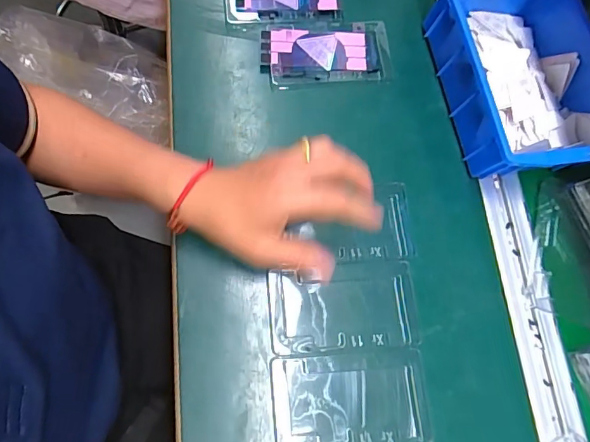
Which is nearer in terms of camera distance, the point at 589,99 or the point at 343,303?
the point at 343,303

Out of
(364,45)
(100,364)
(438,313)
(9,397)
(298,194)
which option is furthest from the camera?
(364,45)

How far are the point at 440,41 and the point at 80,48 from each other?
68.1cm

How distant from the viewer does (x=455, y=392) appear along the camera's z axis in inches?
15.58

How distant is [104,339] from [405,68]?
402 mm

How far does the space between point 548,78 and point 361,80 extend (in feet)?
0.636

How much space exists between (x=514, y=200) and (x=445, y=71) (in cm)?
14.6

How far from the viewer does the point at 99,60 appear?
2.626 feet

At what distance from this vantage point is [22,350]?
0.245 metres

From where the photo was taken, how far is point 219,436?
1.187 feet

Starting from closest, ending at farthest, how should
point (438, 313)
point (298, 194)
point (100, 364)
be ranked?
point (298, 194), point (100, 364), point (438, 313)

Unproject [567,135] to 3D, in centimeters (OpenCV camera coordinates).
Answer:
(26.0, -8.5, 45.3)

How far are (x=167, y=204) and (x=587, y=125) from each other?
40.7cm

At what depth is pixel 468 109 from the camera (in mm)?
429

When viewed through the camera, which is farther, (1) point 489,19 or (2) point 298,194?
(1) point 489,19

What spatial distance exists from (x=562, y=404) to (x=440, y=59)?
333mm

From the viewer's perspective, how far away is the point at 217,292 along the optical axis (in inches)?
15.22

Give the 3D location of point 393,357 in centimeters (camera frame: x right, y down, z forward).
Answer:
(8.1, 11.5, 39.3)

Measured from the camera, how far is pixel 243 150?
425mm

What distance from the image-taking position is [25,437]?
0.798 ft

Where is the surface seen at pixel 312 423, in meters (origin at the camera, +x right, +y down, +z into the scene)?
(0.012, 0.167, 0.378)

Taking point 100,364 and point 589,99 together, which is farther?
point 589,99

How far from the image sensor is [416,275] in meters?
0.413
